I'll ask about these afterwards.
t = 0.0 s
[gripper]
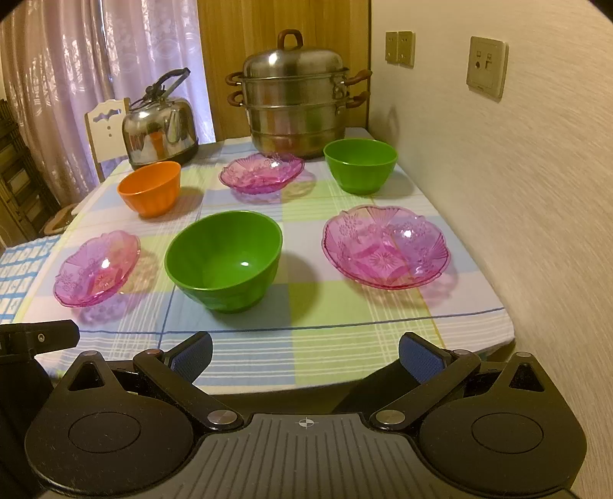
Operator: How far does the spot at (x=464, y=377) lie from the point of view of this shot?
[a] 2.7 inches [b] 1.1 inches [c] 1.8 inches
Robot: [a]
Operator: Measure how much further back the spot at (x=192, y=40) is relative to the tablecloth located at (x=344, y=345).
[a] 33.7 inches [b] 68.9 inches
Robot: [a]
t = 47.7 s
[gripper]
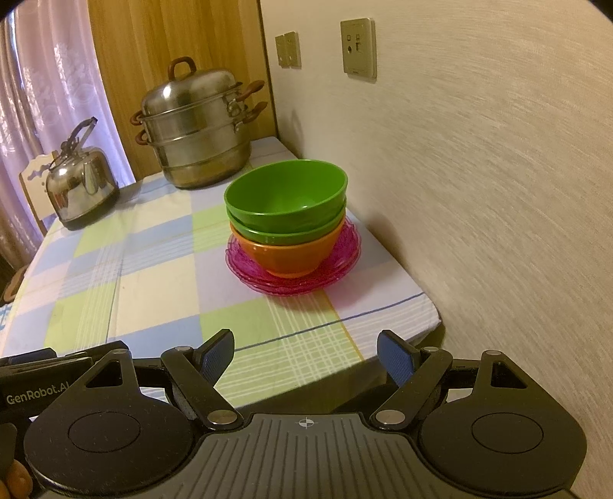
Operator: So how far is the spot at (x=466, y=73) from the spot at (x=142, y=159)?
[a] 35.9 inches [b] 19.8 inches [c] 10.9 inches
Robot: [a]
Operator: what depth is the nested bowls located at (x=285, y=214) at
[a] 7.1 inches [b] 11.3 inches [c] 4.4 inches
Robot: [b]
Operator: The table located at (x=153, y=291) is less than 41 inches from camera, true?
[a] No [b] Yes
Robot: [b]
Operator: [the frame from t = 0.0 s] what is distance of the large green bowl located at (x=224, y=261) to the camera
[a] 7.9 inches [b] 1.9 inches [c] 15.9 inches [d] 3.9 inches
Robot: [c]
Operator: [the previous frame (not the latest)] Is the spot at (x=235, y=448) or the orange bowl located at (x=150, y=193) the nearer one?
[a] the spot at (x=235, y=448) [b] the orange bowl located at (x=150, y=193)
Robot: [a]
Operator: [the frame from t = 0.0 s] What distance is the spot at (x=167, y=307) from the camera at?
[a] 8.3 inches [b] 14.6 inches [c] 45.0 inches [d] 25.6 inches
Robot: [b]
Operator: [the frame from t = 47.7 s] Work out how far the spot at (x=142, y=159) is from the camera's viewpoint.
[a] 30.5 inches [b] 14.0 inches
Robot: [a]
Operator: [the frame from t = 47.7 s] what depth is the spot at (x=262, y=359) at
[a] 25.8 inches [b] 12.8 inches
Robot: [b]
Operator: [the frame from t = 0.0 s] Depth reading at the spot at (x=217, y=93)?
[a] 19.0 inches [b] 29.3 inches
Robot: [b]
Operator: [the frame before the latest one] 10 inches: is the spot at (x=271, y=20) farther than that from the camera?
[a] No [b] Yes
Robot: [b]
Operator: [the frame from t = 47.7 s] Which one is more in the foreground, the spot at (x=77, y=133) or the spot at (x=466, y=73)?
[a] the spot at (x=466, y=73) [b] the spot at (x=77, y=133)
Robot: [a]
